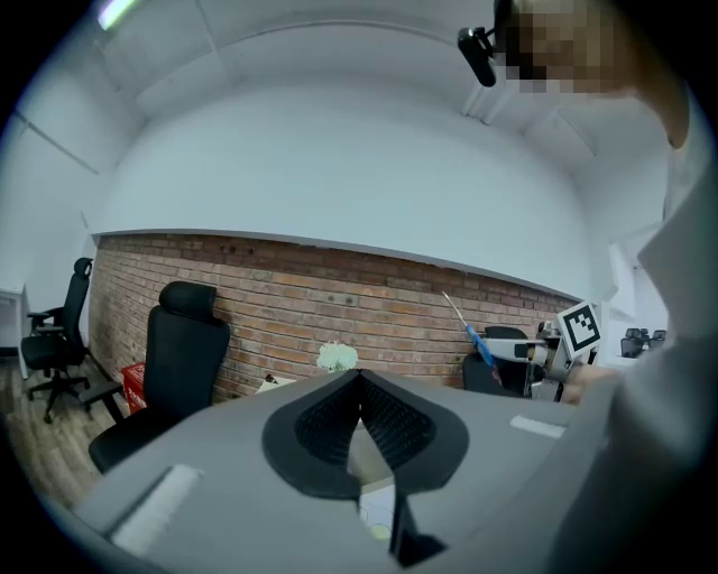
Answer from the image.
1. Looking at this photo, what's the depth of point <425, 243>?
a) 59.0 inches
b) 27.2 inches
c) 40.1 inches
b
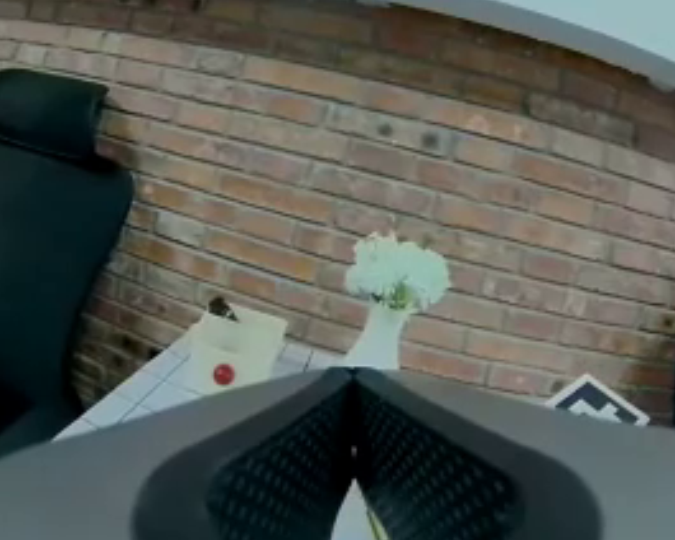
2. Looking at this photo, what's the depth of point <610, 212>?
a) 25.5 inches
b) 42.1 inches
a
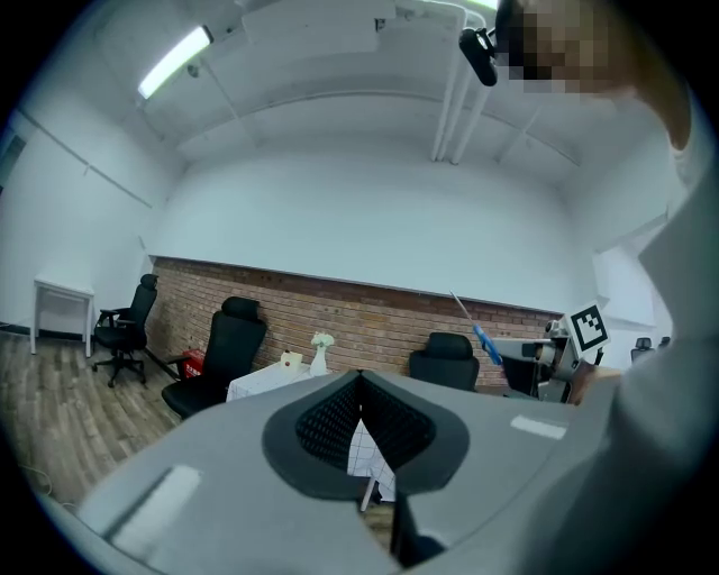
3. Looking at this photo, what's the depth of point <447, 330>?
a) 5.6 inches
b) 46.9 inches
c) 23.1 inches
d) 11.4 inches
b
